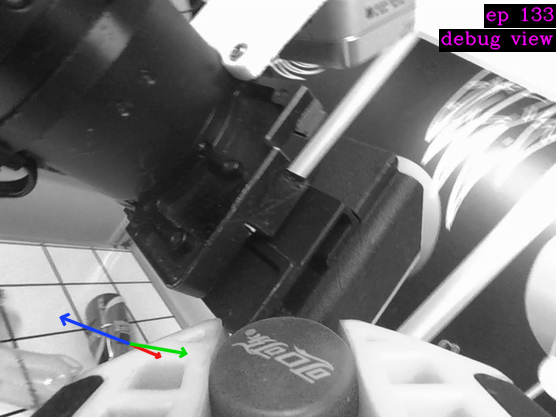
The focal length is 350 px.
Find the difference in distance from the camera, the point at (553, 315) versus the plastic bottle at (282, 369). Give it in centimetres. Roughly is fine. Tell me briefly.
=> Depth difference is 41 cm.
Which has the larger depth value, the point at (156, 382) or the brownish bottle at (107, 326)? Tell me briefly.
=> The brownish bottle at (107, 326), by depth.
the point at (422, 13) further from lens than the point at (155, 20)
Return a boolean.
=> True
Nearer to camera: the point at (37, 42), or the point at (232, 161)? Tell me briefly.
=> Pretty sure it's the point at (37, 42).
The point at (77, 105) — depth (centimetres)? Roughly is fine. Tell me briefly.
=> 7 cm from the camera.
